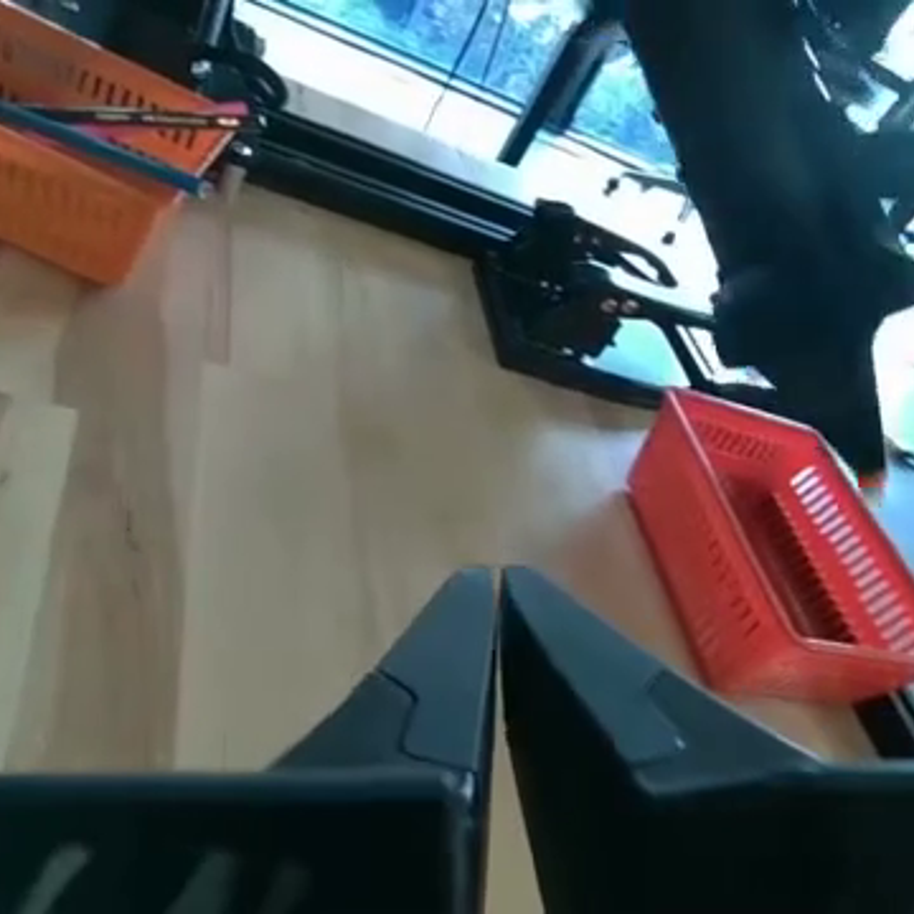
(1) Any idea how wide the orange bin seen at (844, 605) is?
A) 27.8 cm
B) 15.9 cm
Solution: B
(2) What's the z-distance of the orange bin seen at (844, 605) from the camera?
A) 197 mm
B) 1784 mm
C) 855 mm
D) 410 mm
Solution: D
